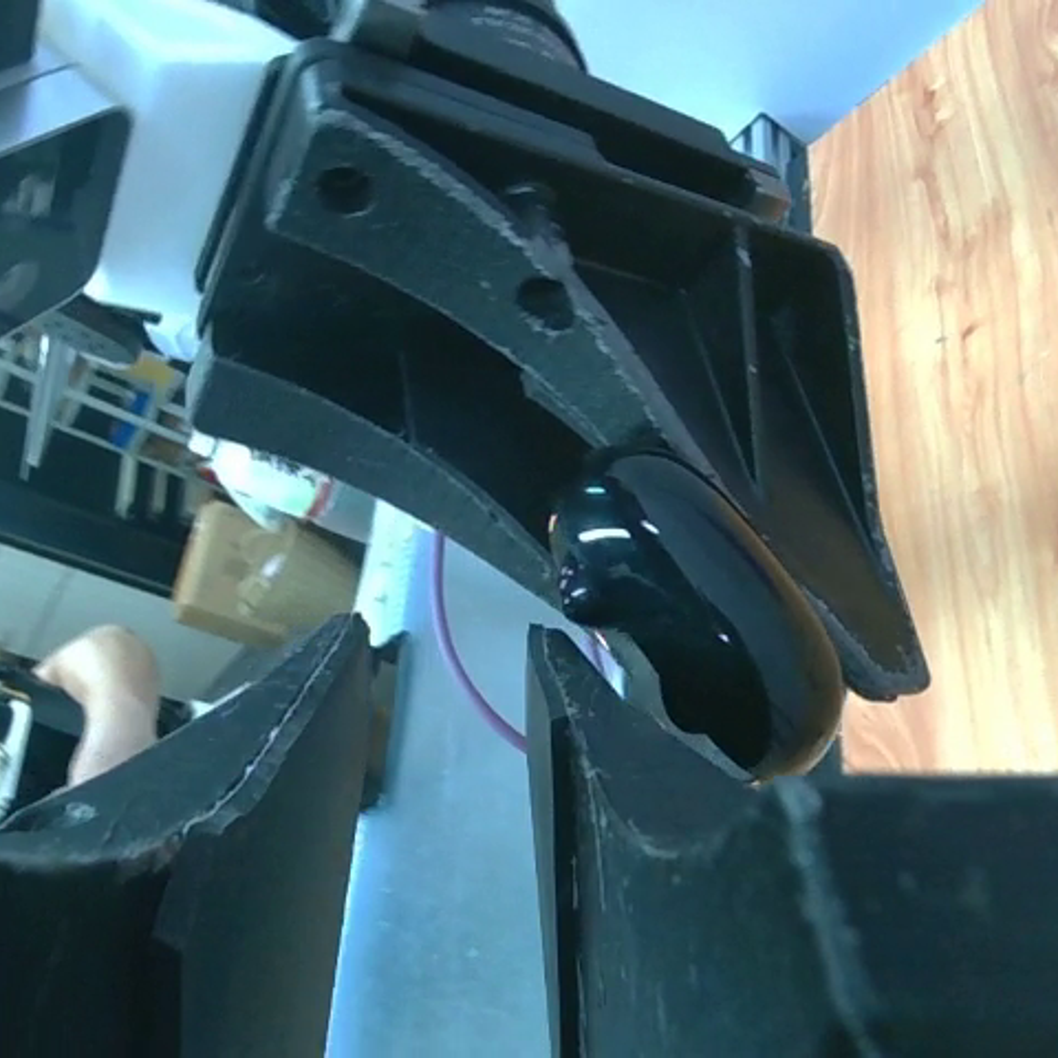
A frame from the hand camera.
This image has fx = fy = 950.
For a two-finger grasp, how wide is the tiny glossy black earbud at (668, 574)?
21 mm
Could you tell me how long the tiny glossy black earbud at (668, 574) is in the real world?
47 mm
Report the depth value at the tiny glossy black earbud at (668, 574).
123 mm
